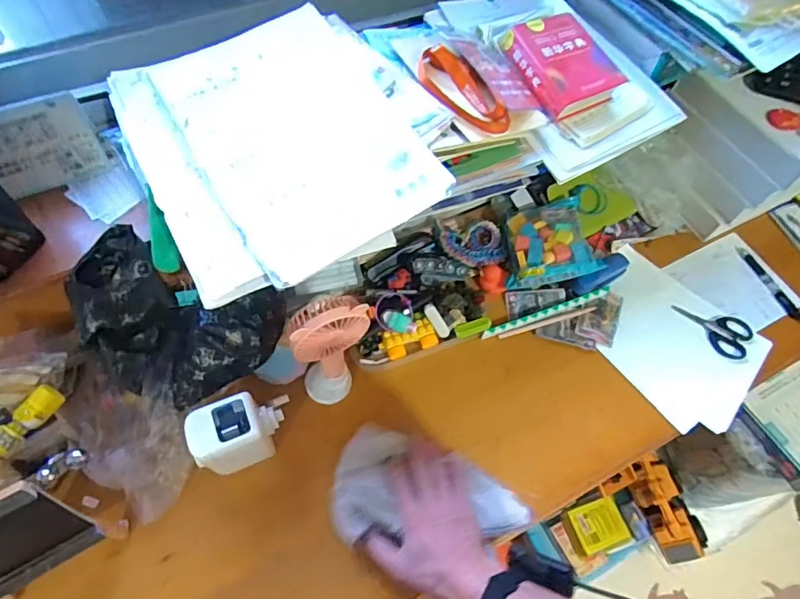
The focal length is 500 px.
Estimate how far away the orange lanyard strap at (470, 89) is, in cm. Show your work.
Edges: (423, 52), (504, 133)
Physical span ≈ 13.3 cm
Apparent span = √((504 − 423)² + (133 − 52)²) = 115 px
Distance from the camera = focal length × physical span ÷ apparent span = 500 × 13.3 ÷ 115 = 57.8 cm
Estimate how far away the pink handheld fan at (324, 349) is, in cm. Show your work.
Edges: (329, 295), (329, 404)
Physical span ≈ 13.2 cm
Apparent span = 404 − 295 = 109 px
Distance from the camera = focal length × physical span ÷ apparent span = 500 × 13.2 ÷ 109 = 60.6 cm
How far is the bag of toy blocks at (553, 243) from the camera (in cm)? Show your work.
Edges: (506, 284), (600, 258)
Physical span ≈ 15.0 cm
Apparent span = √((600 − 506)² + (284 − 258)²) = 98 px
Distance from the camera = focal length × physical span ÷ apparent span = 500 × 15.0 ÷ 98 = 76.5 cm
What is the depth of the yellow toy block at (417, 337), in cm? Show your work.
Edges: (383, 349), (434, 329)
Physical span ≈ 7.7 cm
Apparent span = √((434 − 383)² + (349 − 329)²) = 55 px
Distance from the camera = focal length × physical span ÷ apparent span = 500 × 7.7 ÷ 55 = 70.0 cm
